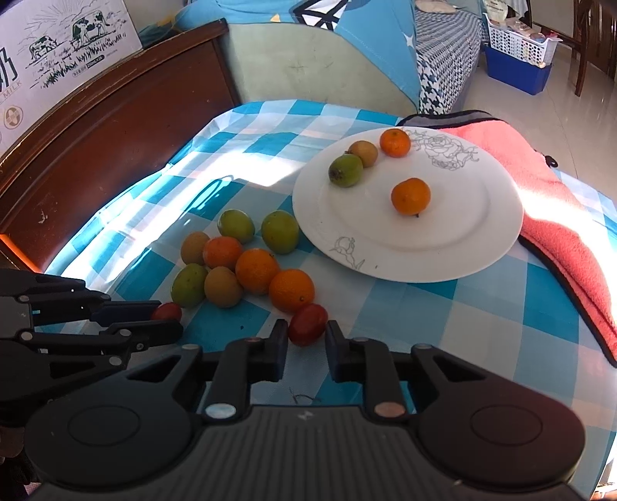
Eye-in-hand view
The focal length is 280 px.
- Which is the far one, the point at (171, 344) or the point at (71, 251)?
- the point at (71, 251)
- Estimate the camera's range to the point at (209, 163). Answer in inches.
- approx. 14.0 in
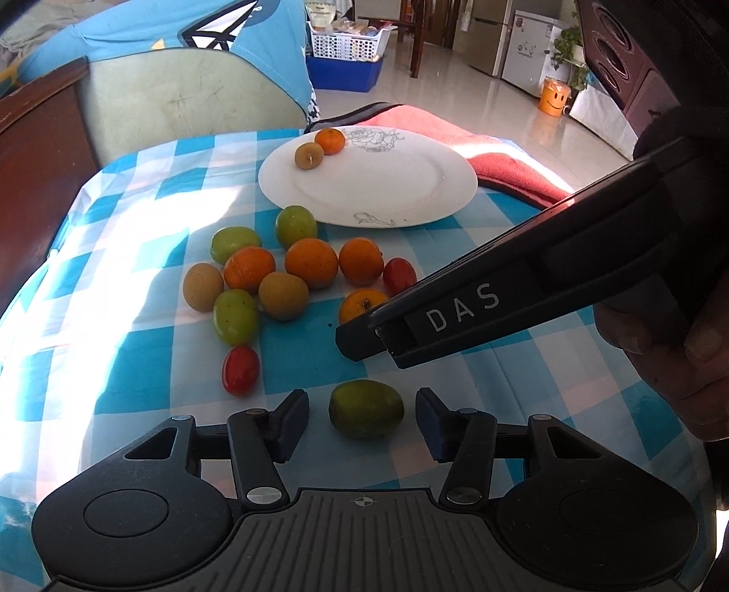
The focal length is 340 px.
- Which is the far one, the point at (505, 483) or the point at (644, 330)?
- the point at (505, 483)
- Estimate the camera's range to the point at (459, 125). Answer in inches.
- approx. 52.4 in
